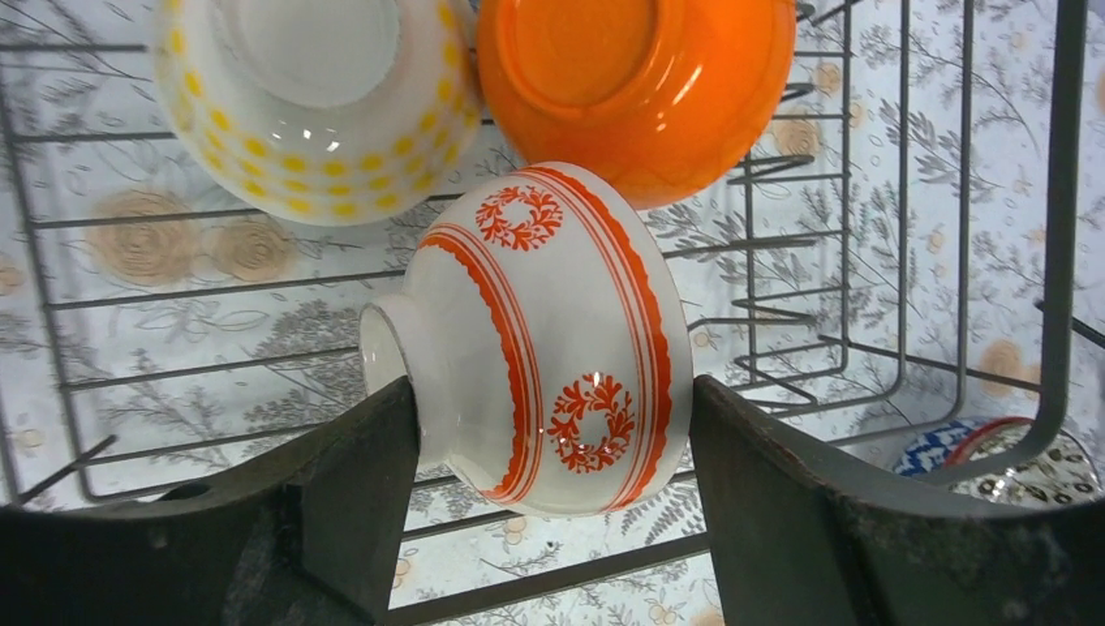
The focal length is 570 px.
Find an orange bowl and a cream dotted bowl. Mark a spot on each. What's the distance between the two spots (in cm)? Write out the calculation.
Orange bowl: at (635, 85), depth ≈ 16.8 cm
Cream dotted bowl: at (319, 91), depth ≈ 17.5 cm
Offset in the image plane ≈ 9.8 cm
Depth offset = 17.5 - 16.8 = 0.7 cm
Total distance = √(offset in the image plane² + depth offset²) = √(9.8² + 0.7²) = 9.8 cm
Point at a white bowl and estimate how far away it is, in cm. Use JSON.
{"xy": [530, 329], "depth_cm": 13.0}
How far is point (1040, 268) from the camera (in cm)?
37.8
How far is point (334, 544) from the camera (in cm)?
9.1
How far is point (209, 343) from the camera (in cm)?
24.2
